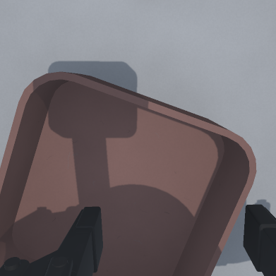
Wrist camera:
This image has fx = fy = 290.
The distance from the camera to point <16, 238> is 15 cm.
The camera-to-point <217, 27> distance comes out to 13 cm.
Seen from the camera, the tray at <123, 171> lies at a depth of 14 cm.
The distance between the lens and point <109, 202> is 14 cm.
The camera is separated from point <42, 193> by 14 cm.
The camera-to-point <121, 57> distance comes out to 13 cm.
